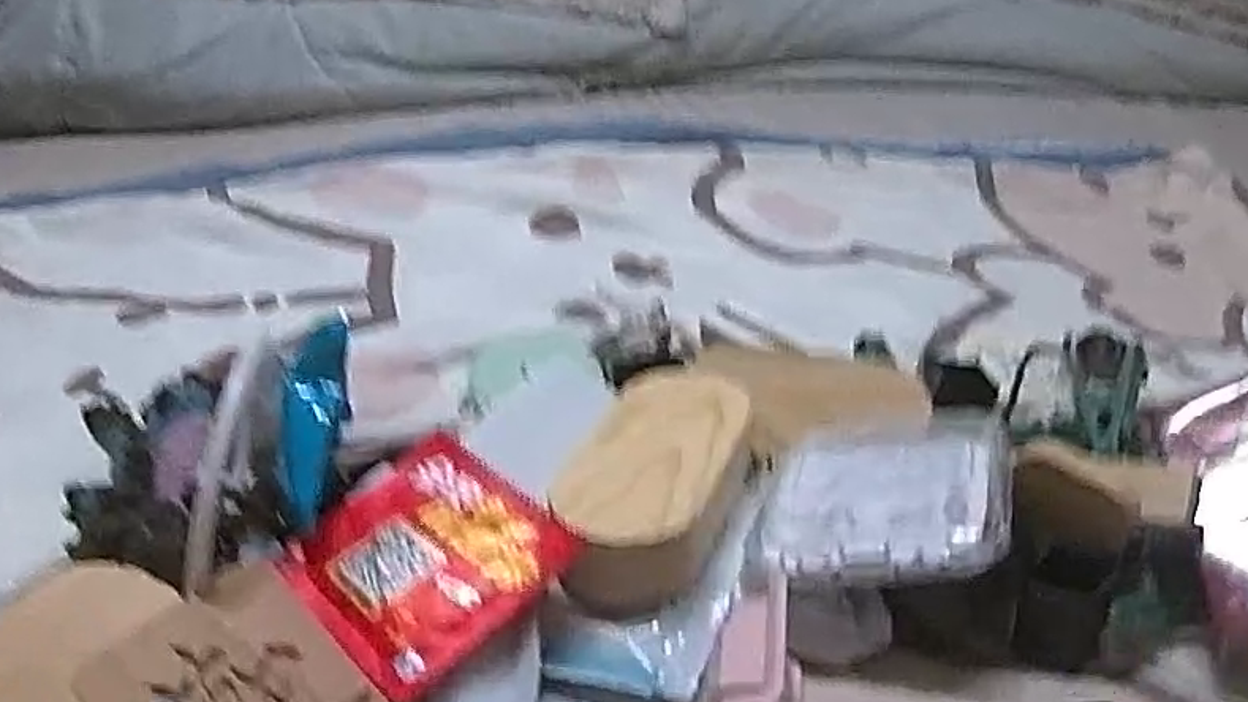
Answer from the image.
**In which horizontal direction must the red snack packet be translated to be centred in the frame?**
right

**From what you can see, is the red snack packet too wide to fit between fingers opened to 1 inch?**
yes

